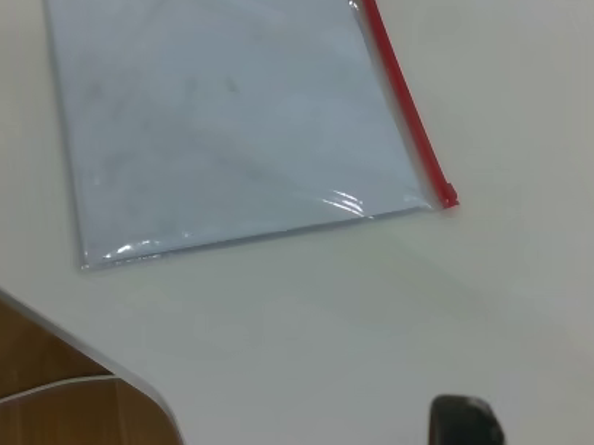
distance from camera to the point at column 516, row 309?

The depth is 53.2 cm.

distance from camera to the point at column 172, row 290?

The depth is 52.0 cm.

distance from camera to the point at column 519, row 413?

The depth is 49.8 cm.

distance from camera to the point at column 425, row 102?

The depth is 60.9 cm.

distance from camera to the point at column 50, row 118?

The depth is 57.8 cm.

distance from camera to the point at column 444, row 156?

The depth is 58.7 cm.

